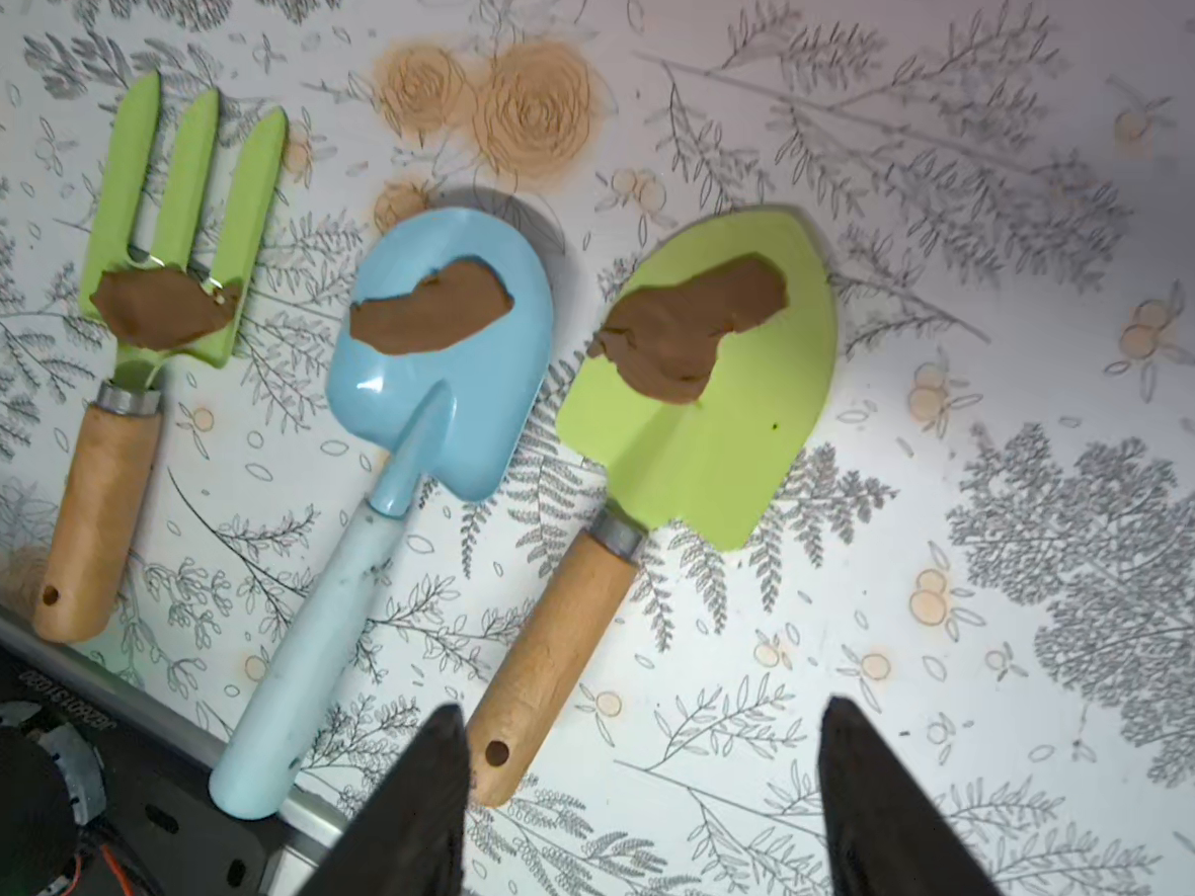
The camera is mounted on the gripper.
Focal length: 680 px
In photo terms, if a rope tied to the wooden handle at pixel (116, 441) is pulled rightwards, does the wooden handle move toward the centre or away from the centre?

Toward the centre.

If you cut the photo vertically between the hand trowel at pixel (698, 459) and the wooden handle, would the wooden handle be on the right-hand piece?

No.

